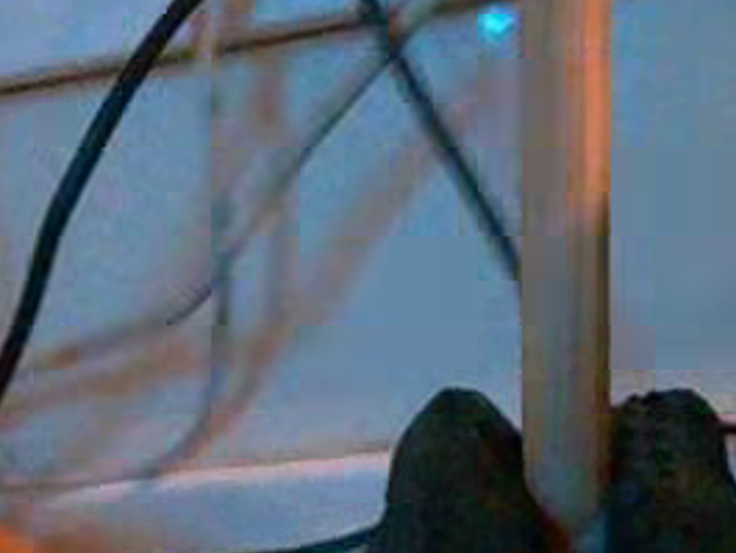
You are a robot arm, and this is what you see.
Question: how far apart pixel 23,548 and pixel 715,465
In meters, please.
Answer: 0.293 meters

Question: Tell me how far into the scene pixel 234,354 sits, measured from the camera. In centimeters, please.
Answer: 46.1 centimeters

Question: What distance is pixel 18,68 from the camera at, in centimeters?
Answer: 43.5 centimeters

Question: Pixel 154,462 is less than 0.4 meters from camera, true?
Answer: no

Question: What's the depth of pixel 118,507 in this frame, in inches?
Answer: 18.9 inches

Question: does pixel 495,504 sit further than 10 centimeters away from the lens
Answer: no

